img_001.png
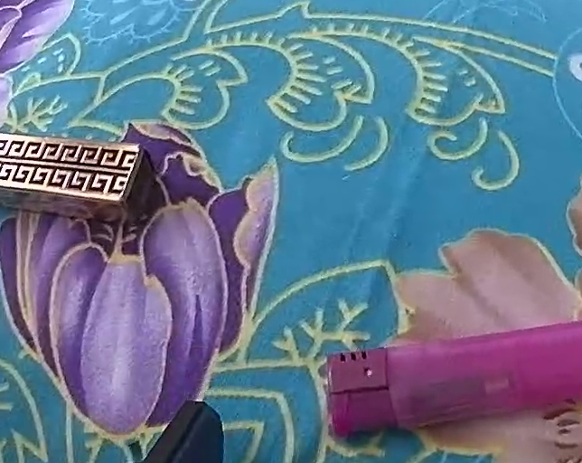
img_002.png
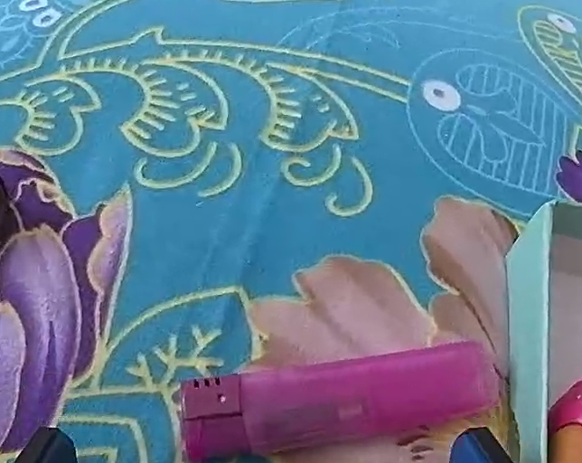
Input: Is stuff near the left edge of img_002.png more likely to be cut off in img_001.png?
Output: no
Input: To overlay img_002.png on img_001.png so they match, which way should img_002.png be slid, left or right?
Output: right
